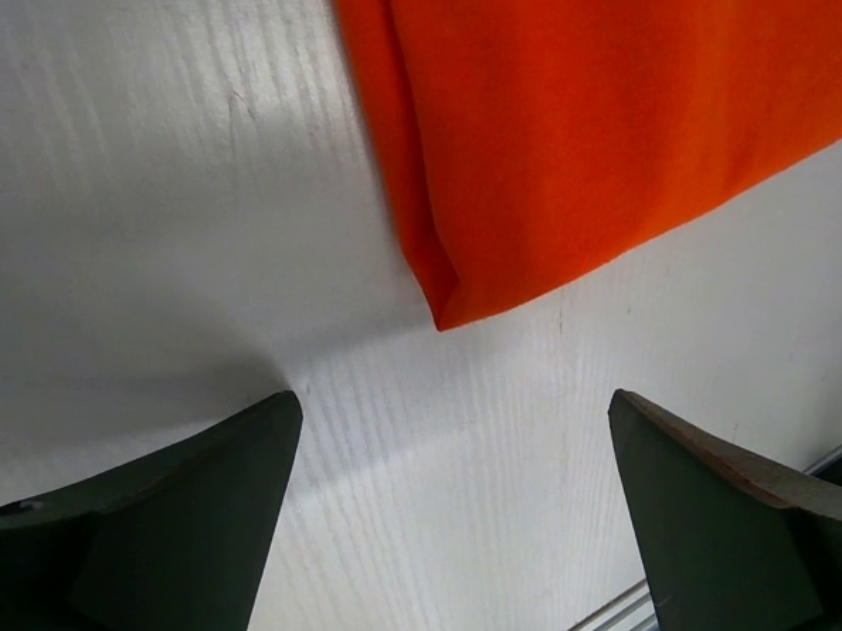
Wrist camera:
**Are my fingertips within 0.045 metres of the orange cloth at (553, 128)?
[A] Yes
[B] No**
B

